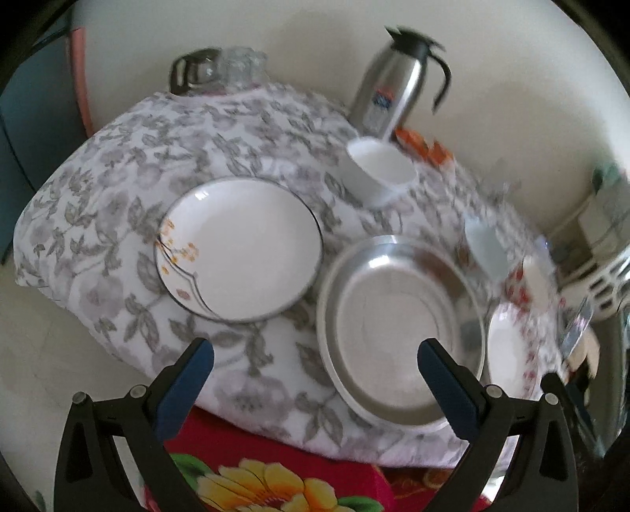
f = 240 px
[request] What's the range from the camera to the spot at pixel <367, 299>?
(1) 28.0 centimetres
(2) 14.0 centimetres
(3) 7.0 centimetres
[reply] (1) 28.0 centimetres
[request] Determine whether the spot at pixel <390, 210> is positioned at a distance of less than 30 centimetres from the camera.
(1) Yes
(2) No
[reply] (2) No
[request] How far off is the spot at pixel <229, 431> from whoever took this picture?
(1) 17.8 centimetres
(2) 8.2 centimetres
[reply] (1) 17.8 centimetres
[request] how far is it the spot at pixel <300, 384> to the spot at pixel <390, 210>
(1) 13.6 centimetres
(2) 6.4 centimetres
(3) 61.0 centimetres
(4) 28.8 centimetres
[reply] (4) 28.8 centimetres
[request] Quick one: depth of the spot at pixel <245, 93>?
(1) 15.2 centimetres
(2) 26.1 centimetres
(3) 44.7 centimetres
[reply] (3) 44.7 centimetres
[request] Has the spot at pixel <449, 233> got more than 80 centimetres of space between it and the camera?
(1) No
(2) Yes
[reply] (1) No
